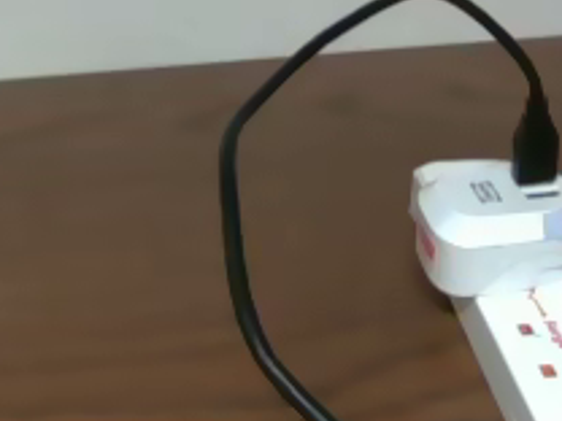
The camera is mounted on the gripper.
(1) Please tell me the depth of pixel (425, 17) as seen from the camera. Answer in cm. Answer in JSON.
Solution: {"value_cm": 62.7}
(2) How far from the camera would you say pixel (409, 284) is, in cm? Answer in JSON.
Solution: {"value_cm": 40.1}
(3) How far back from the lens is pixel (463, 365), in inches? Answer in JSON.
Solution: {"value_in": 14.0}
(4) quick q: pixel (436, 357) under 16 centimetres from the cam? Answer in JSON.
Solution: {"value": false}
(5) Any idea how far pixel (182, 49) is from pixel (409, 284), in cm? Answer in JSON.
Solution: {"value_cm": 29.0}
